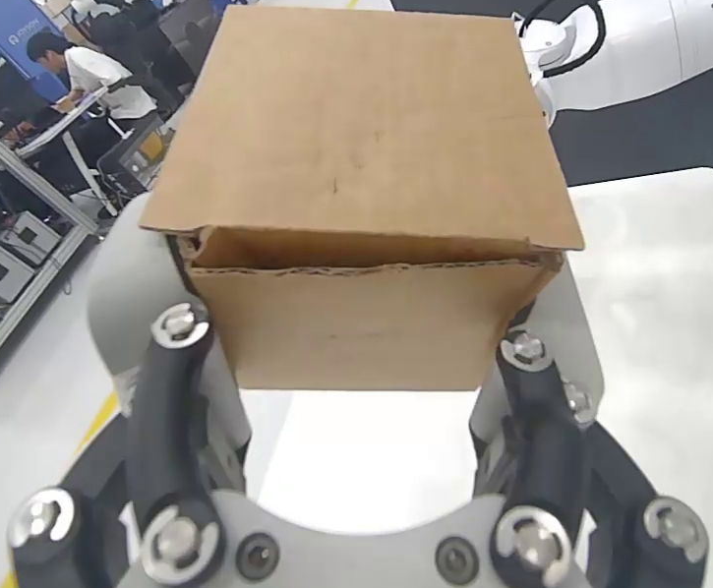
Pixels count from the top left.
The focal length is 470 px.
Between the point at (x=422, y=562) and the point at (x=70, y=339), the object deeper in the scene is the point at (x=70, y=339).
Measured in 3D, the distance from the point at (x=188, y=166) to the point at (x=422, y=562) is 80 mm.
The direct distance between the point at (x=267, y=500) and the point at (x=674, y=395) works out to 514 mm.
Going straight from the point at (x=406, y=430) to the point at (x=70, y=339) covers 2514 mm.
